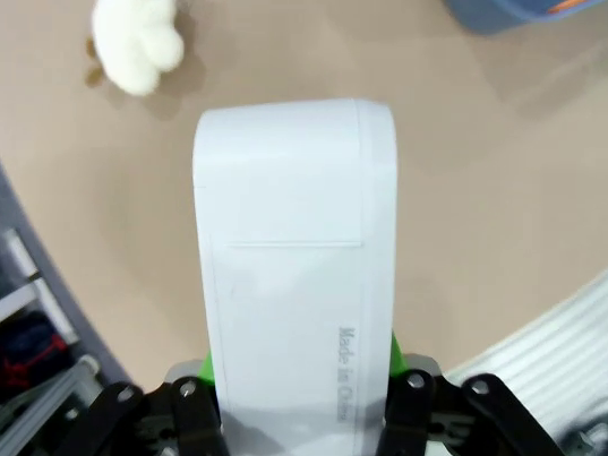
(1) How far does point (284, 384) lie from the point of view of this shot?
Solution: 10.2 cm
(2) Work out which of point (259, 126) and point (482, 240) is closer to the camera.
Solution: point (259, 126)
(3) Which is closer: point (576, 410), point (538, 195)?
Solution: point (538, 195)
